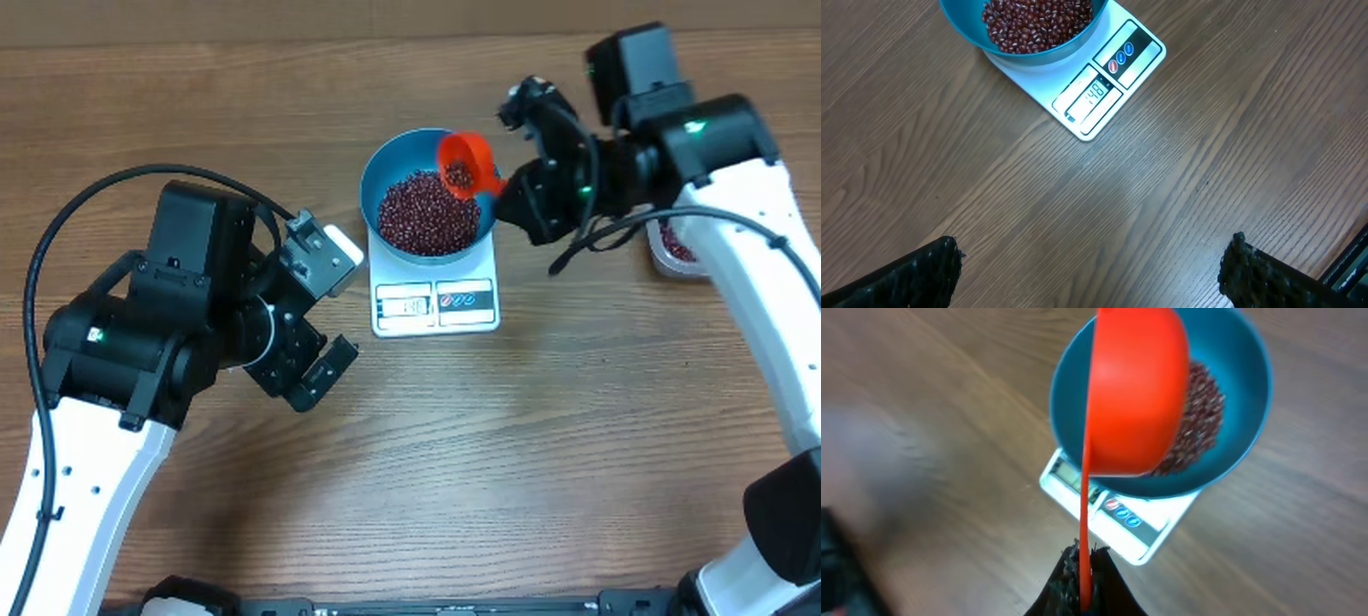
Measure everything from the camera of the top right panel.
Q: What move in the gripper's own frame would carry the fingertips to the scale at <1103, 86>, in mm?
A: 9 millimeters to the right, then 1 millimeter up, then 257 millimeters forward
